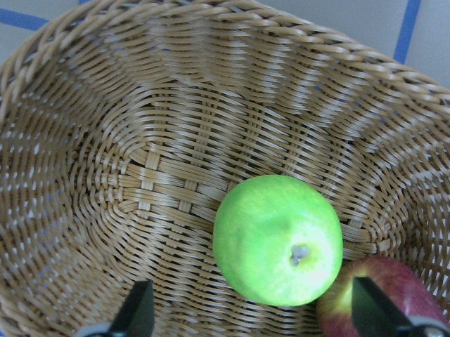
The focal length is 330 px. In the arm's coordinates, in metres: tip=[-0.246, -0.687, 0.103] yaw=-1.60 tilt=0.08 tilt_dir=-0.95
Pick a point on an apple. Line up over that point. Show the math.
Apple: at (277, 235)
Spot straight below the gripper: (244, 267)
Error right in the image ~ 0.017 m
Error up in the image ~ 0.020 m
Image right, in the arm's axes = (cos(yaw), sin(yaw)) = (cos(-1.60), sin(-1.60)) = (-0.029, -1.000)
Image up, in the arm's axes = (-sin(yaw), cos(yaw)) = (1.000, -0.029)
Move = error right * image right + error up * image up = 0.017 * (-0.029, -1.000) + 0.020 * (1.000, -0.029) = (0.020, -0.018) m
Target = tip + move = (-0.246, -0.687) + (0.020, -0.018) = (-0.226, -0.705) m
Length of the move = sqrt(0.020**2 + (-0.018)**2) = 0.027 m
Lined up already (within 0.02 m)? 0.027 >= 0.02, so no
